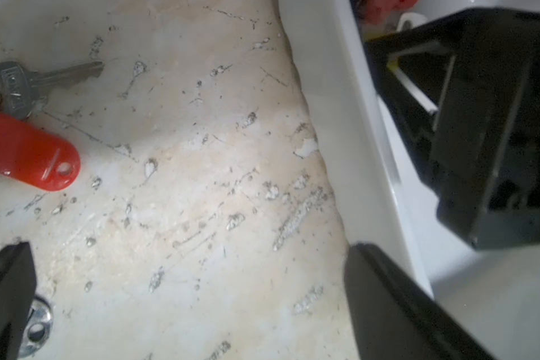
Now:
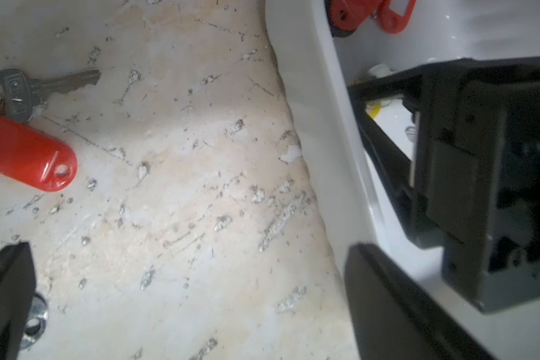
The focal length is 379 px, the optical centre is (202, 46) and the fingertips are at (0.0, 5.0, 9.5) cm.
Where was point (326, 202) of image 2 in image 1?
[343, 198]
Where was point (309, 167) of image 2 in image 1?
[326, 161]
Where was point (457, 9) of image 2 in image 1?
out of view
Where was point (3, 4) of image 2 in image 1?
out of view
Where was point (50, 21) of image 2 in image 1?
[48, 10]
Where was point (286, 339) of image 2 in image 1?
[302, 341]
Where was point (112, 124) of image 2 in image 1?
[116, 120]
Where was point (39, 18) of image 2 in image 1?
[37, 7]
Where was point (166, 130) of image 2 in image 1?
[174, 125]
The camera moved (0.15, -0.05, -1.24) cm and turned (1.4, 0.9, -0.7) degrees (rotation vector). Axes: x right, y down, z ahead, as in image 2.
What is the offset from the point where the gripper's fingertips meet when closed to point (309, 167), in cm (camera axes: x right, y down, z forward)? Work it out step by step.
Match in image 1: (326, 161)
Lens distortion: small
Without the rotation = (326, 161) rotated by (-1.4, -0.9, 0.7) degrees = (319, 172)
Disparity in x = 319 - 309 = 10 px
Pixels from centre = 319 - 202 = 117 px
Depth = (focal length · move right - pixels from centre · move ahead) / disparity = (379 · 0.15 - 117 · (-1.24)) / 10 = (56.85 - (-145.08)) / 10 = 201.93 / 10 = 20.2 cm
Right of the camera ≈ 5.7 cm
Down from the camera ≈ 6.0 cm
From the fingertips = (right, down, depth) - fingertips = (5.7, 6.0, 20.2) - (0.0, 5.0, 9.5) = (5.7, 1.0, 10.7) cm
Between the fingers? no
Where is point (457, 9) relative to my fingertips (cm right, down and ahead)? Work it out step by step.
Match in image 1: out of view, so can't triangulate
Depth by eye ≈ 24.7 cm
Right of the camera = (x - centre x) · depth / focal length = (457 - 202) · 24.7 / 379 = 16.6 cm
Down from the camera = (y - centre y) · depth / focal length = (9 - 46) · 24.7 / 379 = -2.4 cm
From the fingertips = (right, down, depth) - fingertips = (16.6, -2.4, 24.7) - (0.0, 5.0, 9.5) = (16.6, -7.4, 15.2) cm
Between the fingers? no
